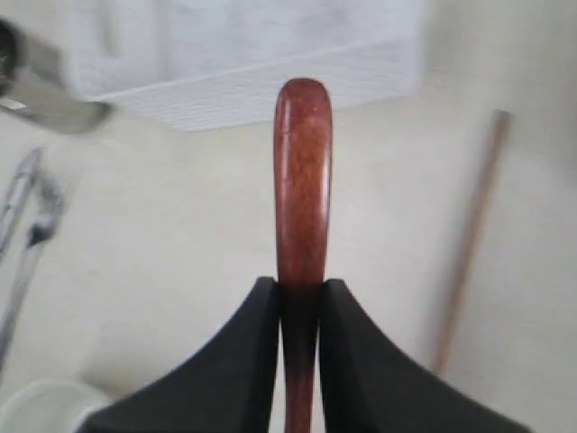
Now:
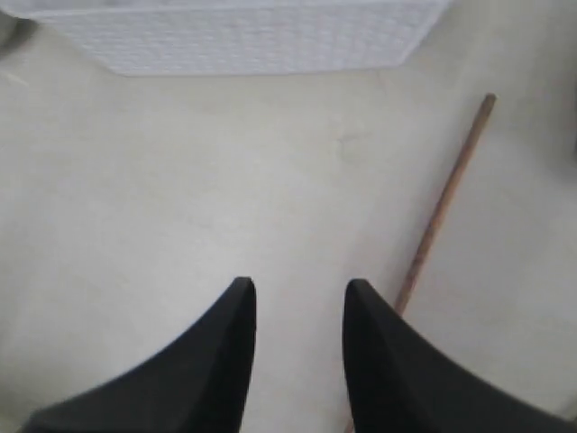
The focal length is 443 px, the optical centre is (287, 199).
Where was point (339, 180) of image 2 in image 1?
[364, 203]
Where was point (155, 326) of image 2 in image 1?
hidden
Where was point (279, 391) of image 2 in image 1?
hidden
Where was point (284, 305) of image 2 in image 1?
hidden
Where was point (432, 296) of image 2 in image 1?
[459, 305]
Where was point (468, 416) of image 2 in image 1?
on the gripper
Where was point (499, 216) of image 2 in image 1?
[521, 225]
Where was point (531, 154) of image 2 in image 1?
[550, 163]
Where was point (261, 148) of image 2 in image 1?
hidden
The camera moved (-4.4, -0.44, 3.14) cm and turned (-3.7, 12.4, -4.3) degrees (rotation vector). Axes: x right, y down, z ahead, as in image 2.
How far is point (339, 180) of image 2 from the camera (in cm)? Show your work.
In image 1: (364, 203)
Lens distortion: small
Without the rotation = (364, 203) rotated by (3.7, -12.4, 4.3) degrees = (268, 177)
Disparity in x = 268 − 339 = -71 px
Pixels from centre = 268 − 287 = -19 px
Depth = (focal length × move right − pixels from centre × move ahead) ÷ disparity = (443 × (-4.4) − (-19) × 3.14) ÷ (-71) = (-1949.2 − (-59.66)) ÷ (-71) = -1889.54 ÷ (-71) = 26.6 cm
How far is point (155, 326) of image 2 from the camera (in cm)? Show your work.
In image 1: hidden, so can't triangulate
Estimated depth ≈ 26.0 cm
